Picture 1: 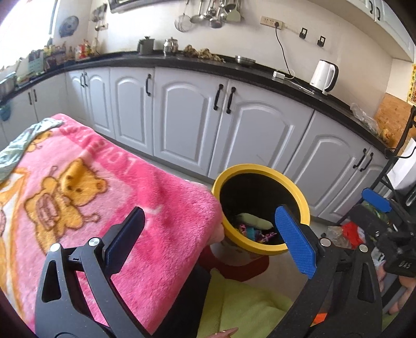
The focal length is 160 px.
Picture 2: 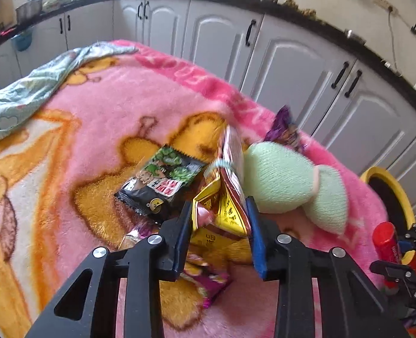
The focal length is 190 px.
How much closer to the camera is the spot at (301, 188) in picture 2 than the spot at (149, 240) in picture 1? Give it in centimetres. 5.4 centimeters
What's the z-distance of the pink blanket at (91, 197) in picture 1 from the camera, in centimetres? 23.8 centimeters
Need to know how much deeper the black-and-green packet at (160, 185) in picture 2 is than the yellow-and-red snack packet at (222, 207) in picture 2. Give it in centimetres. 4.4 centimeters
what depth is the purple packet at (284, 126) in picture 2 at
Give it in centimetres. 18.9 centimeters
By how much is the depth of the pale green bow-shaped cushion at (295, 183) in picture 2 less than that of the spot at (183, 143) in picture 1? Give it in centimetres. 75.5 centimeters
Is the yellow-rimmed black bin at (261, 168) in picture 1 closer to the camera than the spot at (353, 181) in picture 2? no
